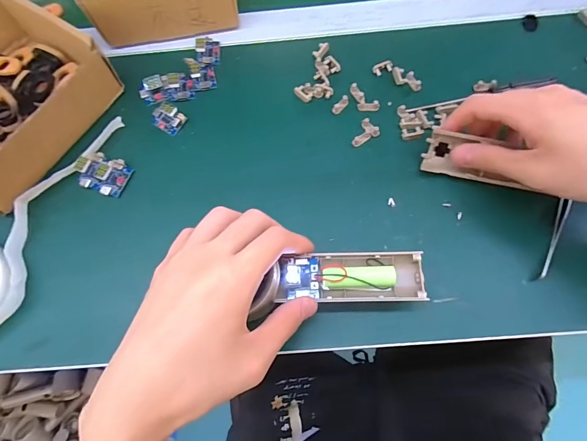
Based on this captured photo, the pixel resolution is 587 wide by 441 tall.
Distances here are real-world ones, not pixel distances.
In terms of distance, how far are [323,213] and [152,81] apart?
0.679 ft

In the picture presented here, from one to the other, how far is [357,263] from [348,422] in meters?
0.214

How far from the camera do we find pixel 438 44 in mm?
350

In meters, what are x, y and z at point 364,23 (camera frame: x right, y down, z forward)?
(0.072, -0.198, 0.350)

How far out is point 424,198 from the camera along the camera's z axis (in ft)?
0.956

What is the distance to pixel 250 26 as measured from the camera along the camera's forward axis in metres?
0.361

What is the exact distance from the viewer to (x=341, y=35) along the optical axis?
352 millimetres

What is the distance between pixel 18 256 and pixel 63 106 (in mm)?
131

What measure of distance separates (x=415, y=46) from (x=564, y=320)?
0.904ft

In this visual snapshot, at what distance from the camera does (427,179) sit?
0.965 feet

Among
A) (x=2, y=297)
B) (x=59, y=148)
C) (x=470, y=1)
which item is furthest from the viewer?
(x=470, y=1)

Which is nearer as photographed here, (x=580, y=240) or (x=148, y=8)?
(x=580, y=240)

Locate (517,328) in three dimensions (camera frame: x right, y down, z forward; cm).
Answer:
(16.8, 8.1, 26.0)

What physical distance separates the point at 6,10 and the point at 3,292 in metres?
0.274

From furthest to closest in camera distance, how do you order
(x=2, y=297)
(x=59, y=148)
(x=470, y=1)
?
1. (x=470, y=1)
2. (x=59, y=148)
3. (x=2, y=297)

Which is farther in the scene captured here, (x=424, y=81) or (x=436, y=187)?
(x=424, y=81)

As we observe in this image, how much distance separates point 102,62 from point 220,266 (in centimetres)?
23.8

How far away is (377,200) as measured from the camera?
29.5cm

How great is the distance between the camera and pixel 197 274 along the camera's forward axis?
19.8cm

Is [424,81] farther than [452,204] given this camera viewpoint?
Yes

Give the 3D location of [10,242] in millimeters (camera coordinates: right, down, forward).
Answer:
(-232, 18, 285)

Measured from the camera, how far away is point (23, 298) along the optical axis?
283mm

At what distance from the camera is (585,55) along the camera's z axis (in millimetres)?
326
